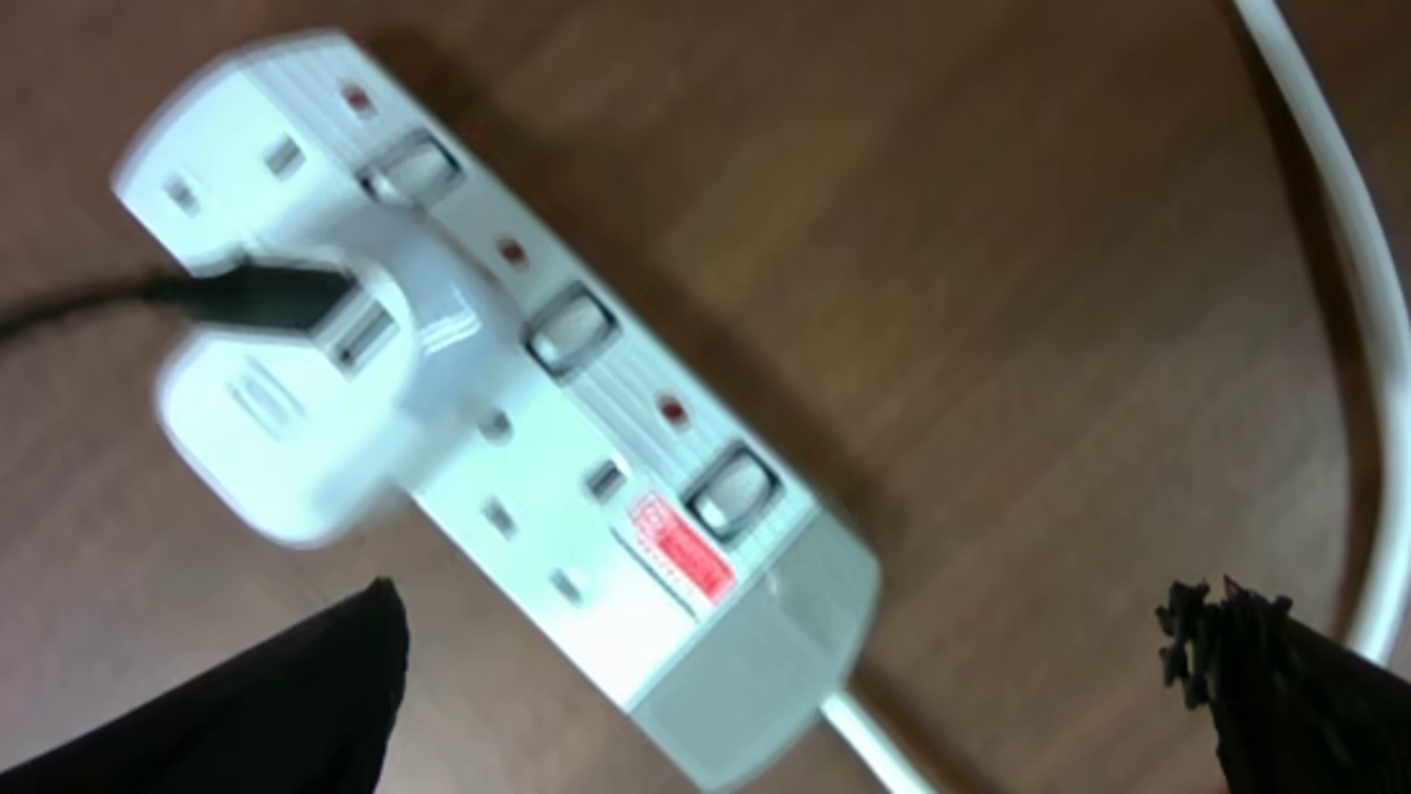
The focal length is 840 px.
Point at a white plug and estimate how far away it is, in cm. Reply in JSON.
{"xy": [299, 391], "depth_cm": 16.2}
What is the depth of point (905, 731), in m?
0.21
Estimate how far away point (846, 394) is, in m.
0.22
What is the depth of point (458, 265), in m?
0.17
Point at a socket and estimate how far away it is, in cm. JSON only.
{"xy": [551, 425], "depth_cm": 19.4}
